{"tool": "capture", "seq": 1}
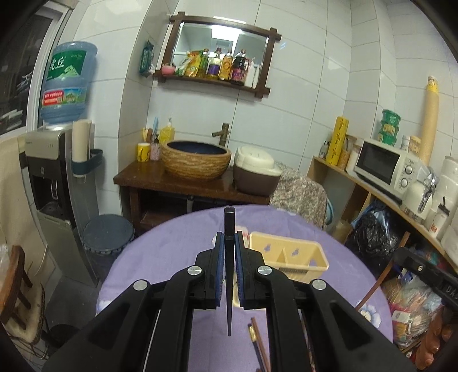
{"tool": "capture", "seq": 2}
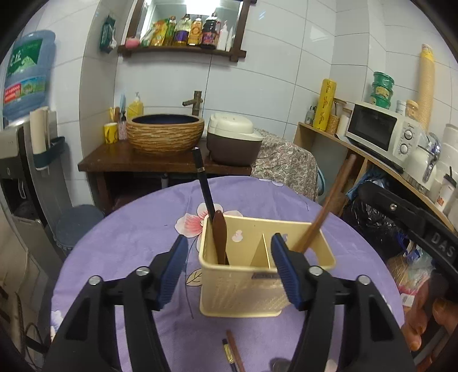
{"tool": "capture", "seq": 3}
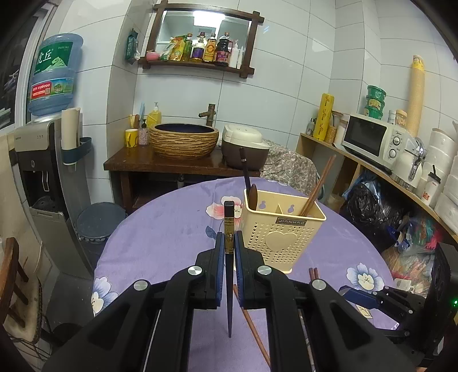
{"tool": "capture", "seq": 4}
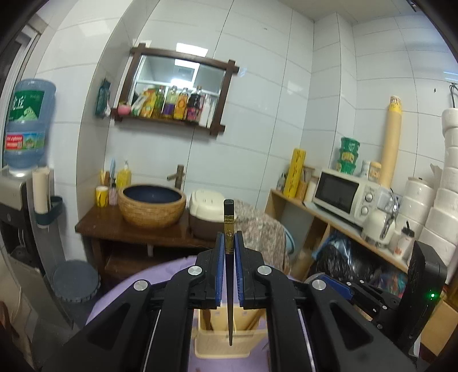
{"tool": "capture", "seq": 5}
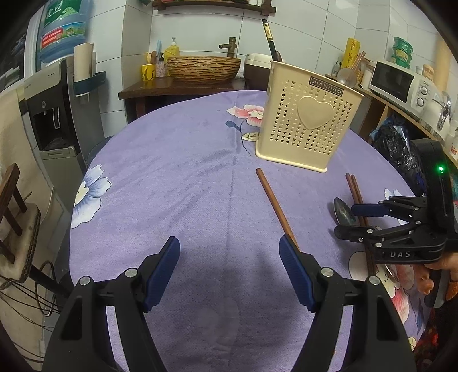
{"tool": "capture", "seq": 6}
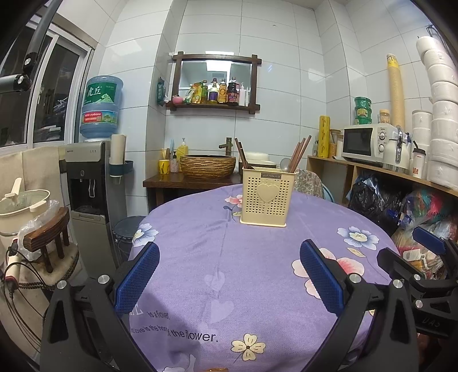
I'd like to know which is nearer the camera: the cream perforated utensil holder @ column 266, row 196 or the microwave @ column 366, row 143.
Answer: Looks like the cream perforated utensil holder.
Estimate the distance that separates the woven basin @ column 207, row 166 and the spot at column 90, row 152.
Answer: approx 69.4 centimetres
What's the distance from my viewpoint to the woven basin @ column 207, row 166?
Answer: Around 103.0 centimetres.
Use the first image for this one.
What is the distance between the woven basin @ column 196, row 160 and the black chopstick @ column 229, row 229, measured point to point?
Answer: They're about 69.7 centimetres apart.
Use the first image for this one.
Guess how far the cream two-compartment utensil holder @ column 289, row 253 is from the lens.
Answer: Close to 31.3 centimetres.
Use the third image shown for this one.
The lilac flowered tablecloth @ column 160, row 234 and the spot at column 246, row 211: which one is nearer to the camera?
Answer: The spot at column 246, row 211.
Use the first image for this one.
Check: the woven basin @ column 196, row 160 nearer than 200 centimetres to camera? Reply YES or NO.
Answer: YES
